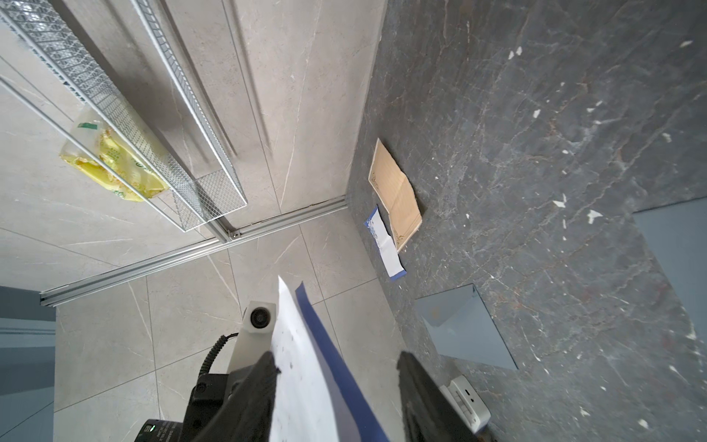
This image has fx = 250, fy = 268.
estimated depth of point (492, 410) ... 0.394 m
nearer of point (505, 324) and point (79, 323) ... Point (505, 324)
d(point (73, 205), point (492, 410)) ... 0.835 m
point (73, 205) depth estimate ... 0.486 m
